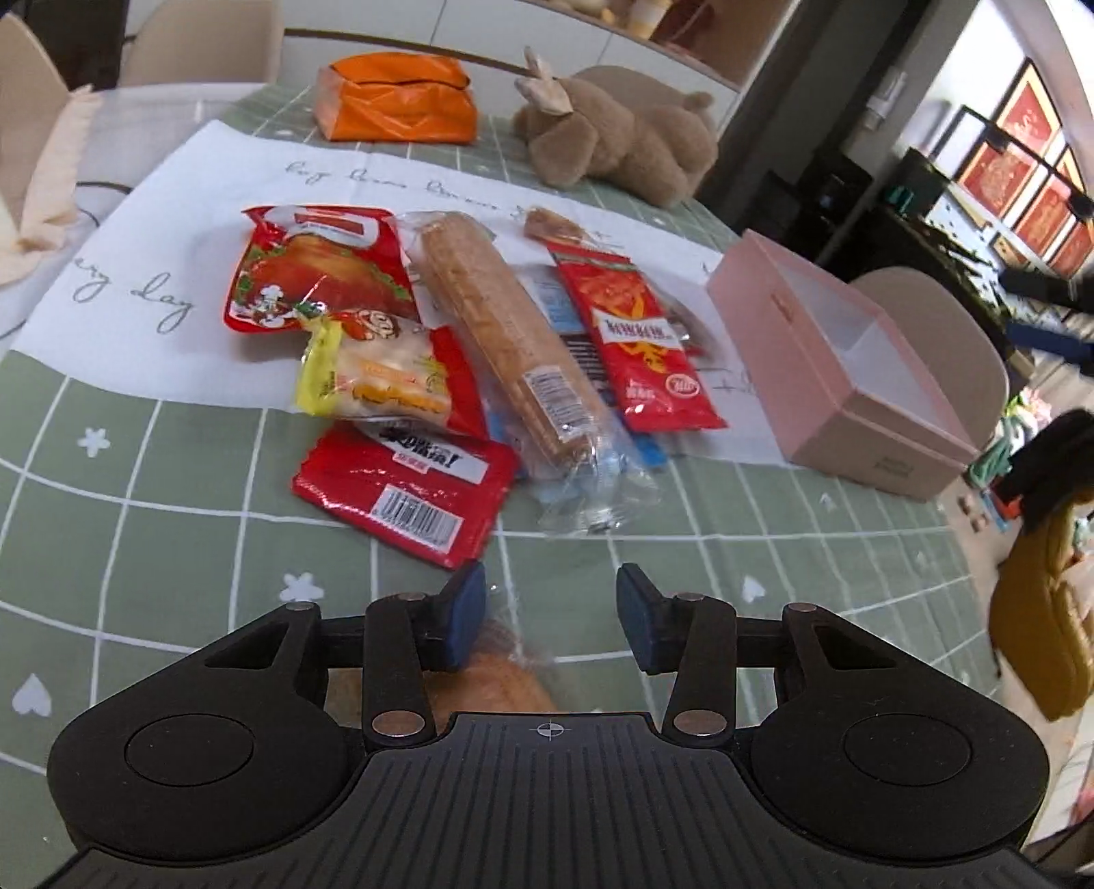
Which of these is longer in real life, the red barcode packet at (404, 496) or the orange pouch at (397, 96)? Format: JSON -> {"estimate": "orange pouch"}
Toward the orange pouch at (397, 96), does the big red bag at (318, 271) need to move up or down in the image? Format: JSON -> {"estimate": "up"}
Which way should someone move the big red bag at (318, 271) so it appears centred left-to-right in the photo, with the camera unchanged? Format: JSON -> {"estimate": "right"}
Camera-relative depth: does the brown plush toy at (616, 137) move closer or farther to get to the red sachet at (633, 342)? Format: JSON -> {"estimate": "closer"}
